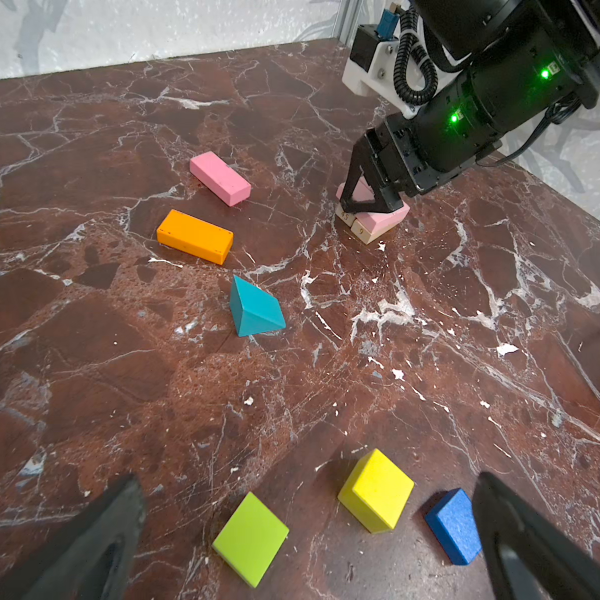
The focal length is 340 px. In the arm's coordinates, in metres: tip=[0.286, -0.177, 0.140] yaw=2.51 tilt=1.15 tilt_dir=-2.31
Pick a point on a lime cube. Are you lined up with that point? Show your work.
Lime cube: at (251, 538)
Where the gripper would land if lowered straight down: (254, 538)
Offset right in the image ≈ -0.001 m
Offset up in the image ≈ 0.000 m
Image right, in the arm's axes = (cos(yaw), sin(yaw)) = (cos(2.51), sin(2.51)) = (-0.807, 0.590)
Image up, in the arm's axes = (-sin(yaw), cos(yaw)) = (-0.590, -0.807)
Move = offset right × image right + offset up × image up = -0.001 × (-0.807, 0.590) + 0.000 × (-0.590, -0.807) = (0.001, -0.001) m
New position = tip + move = (0.286, -0.177) + (0.001, -0.001) = (0.287, -0.178) m
Distance to move = √(0.001² + (-0.001)²) = 0.001 m
Lined up (within 0.02 m)? 0.001 < 0.02, so yes
